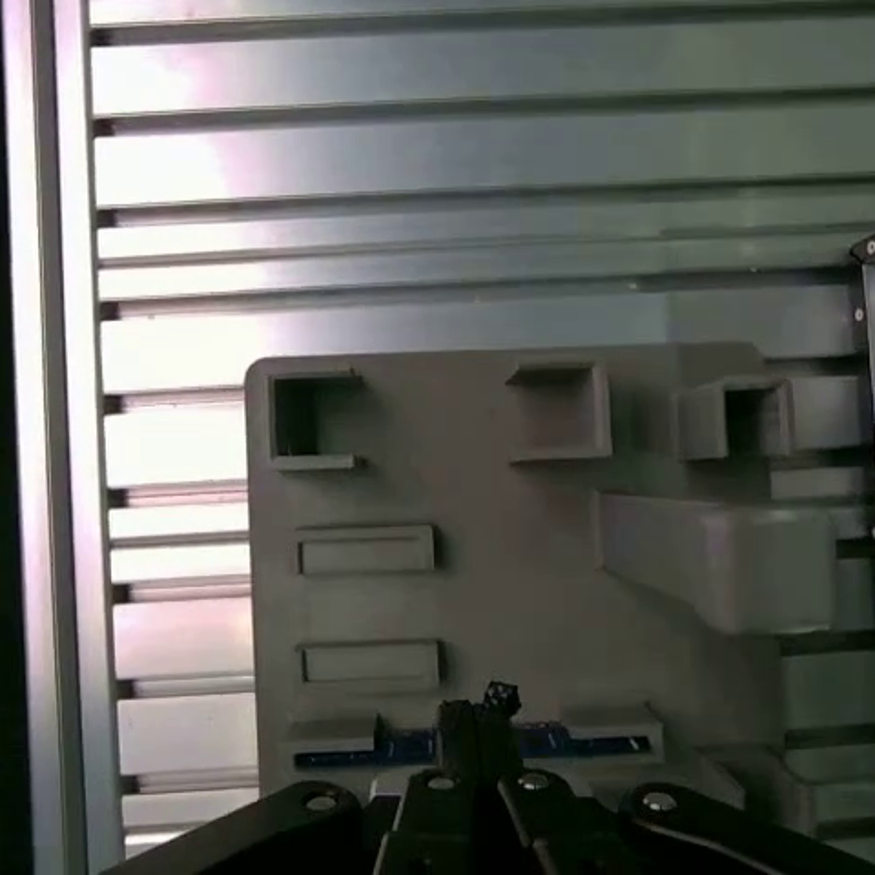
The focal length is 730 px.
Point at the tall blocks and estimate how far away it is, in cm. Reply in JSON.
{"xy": [706, 556], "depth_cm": 16.7}
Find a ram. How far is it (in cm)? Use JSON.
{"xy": [578, 741], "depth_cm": 27.2}
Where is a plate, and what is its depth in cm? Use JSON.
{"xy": [451, 458], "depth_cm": 29.7}
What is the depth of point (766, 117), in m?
0.313
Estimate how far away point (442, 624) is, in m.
0.295
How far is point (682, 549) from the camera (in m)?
0.188
